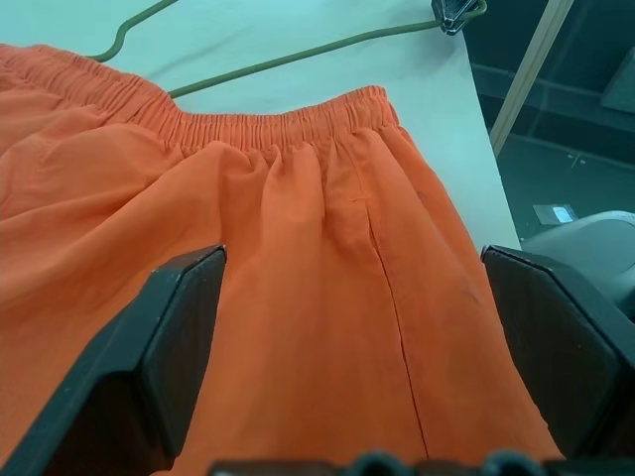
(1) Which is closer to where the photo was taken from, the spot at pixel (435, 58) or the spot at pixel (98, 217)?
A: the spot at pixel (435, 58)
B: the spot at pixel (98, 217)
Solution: B
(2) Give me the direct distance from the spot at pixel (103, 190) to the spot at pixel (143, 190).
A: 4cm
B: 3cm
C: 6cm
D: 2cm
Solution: D
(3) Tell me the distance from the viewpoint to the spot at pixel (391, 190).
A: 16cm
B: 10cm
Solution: A
